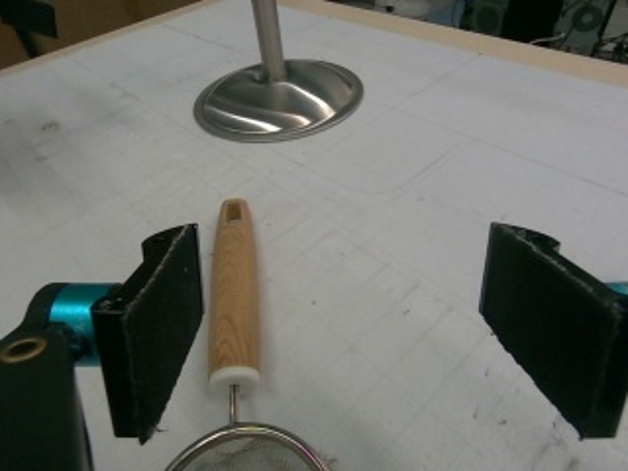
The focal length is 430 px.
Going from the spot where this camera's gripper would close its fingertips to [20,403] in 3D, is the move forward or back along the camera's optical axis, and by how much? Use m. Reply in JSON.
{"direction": "back", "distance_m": 0.062}

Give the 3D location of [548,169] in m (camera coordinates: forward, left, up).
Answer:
(0.271, -0.146, 0.041)

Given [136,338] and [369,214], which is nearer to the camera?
[136,338]

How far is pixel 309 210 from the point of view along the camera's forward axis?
0.859ft

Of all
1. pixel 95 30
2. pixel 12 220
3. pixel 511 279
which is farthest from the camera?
pixel 95 30

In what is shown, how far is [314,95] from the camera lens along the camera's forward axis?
34.9 centimetres

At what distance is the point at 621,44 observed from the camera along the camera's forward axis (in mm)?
1688

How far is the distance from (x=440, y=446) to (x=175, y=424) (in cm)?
10.5

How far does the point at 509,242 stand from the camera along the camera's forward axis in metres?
0.091

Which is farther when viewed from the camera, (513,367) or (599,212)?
(599,212)

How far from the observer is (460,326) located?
19.6 centimetres

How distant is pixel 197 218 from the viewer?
26.5cm

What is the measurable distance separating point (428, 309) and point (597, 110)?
223 mm

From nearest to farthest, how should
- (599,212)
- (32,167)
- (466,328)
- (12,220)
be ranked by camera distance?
(466,328) < (599,212) < (12,220) < (32,167)

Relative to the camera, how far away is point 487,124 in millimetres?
315

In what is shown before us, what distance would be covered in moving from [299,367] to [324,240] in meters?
0.080

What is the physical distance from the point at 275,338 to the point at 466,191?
5.84 inches

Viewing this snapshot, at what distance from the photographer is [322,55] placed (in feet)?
1.420

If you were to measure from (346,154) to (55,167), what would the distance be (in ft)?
0.739

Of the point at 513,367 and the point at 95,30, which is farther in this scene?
the point at 95,30

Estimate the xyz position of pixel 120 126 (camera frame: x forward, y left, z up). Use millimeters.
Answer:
(362, 167, 94)

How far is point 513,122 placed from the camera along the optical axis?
31.3 cm

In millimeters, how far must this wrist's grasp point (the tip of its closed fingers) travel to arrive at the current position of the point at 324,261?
119

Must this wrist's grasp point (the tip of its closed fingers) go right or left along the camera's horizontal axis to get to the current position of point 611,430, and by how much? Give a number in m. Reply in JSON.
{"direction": "right", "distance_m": 0.043}

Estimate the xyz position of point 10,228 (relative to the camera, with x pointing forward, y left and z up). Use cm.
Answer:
(27.4, 20.2, 0.5)

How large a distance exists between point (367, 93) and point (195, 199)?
0.180m

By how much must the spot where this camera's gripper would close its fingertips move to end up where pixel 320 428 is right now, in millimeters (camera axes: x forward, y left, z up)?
(55, 2, -70)
